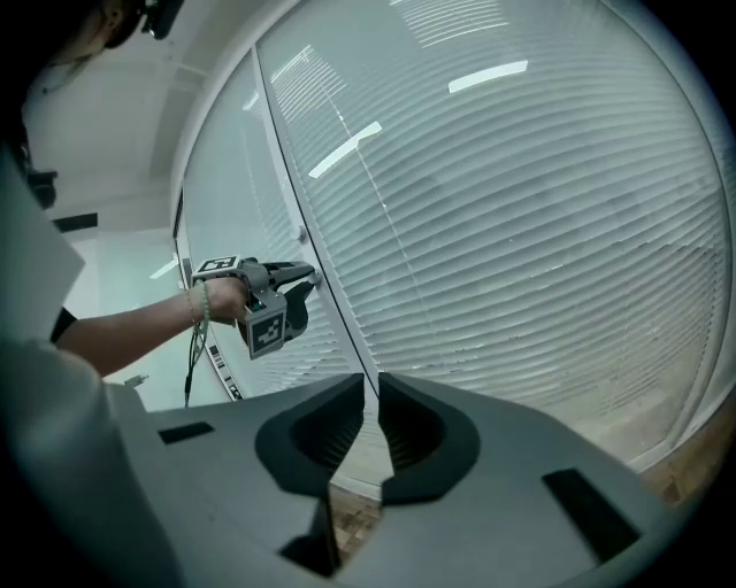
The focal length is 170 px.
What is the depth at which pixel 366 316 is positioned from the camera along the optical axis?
1.101 ft

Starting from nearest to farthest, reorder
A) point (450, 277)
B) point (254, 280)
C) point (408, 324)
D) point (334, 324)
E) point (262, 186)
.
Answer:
point (254, 280) → point (450, 277) → point (408, 324) → point (334, 324) → point (262, 186)

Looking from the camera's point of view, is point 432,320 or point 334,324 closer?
point 432,320

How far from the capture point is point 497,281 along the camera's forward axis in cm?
22.0

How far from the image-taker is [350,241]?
1.047 ft

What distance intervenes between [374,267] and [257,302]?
195 millimetres

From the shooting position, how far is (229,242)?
0.549m

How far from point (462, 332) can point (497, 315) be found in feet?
0.198

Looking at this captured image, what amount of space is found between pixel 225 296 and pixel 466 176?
0.364 meters

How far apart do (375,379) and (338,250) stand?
27.5 centimetres

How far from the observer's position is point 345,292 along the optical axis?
1.133ft

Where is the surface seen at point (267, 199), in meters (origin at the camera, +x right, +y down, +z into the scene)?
(-0.282, -0.256, 0.409)

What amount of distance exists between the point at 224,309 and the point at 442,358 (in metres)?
0.337

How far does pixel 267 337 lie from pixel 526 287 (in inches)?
14.13

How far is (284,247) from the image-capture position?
412 millimetres

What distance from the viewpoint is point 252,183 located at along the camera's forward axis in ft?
1.404

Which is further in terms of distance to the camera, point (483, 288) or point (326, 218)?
point (326, 218)

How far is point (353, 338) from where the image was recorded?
1.128 feet

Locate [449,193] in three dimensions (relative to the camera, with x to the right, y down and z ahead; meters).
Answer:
(0.119, -0.146, 0.225)

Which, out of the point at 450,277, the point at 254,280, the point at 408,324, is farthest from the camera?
the point at 408,324

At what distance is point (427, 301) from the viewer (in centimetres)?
27.5

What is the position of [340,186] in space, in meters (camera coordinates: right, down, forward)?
(-0.054, -0.204, 0.306)

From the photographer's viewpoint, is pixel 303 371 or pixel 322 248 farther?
pixel 303 371
